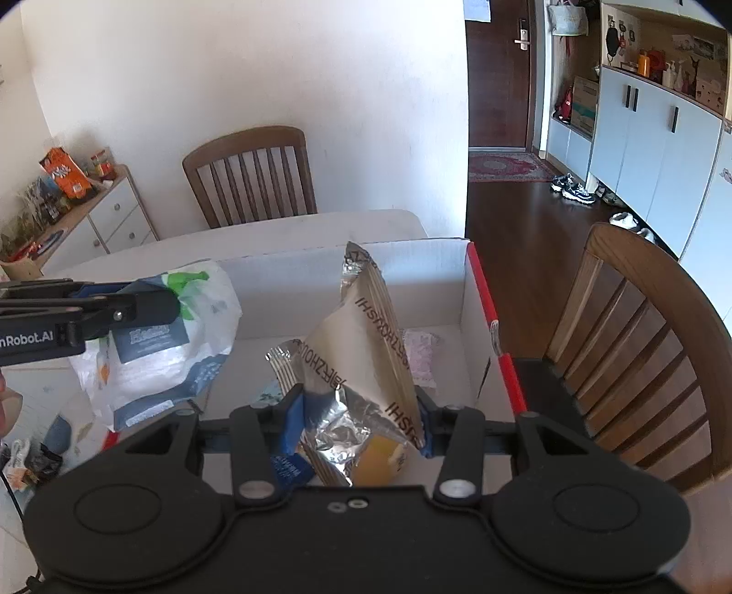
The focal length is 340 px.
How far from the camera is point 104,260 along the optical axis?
59.1cm

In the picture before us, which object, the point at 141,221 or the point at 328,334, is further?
the point at 141,221

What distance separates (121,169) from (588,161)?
8.937 ft

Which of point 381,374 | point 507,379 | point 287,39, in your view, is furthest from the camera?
point 287,39

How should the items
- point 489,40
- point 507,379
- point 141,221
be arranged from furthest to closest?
point 489,40 > point 141,221 > point 507,379

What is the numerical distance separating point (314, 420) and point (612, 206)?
2.621 m

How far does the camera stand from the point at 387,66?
87.9cm

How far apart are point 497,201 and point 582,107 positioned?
1029 millimetres

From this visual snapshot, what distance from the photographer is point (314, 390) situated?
12.4 centimetres

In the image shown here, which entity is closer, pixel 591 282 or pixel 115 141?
pixel 591 282

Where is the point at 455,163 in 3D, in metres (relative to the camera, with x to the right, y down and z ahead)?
(0.359, -0.548, 1.133)

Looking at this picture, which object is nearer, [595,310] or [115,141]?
[115,141]

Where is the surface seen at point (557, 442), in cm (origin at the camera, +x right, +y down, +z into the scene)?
(5.0, 3.2, 7.0)

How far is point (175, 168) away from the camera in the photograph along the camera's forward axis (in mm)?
1076

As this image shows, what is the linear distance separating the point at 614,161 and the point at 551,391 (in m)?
1.889

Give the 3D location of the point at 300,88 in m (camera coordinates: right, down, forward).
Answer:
(-0.186, -0.730, 0.923)

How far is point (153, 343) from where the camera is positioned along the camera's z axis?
0.159m

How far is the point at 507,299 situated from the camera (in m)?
1.398

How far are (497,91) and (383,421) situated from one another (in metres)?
3.023

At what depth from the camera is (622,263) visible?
419 millimetres

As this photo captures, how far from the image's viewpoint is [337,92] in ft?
3.093

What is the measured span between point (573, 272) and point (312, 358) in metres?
1.754

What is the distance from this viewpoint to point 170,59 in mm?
772
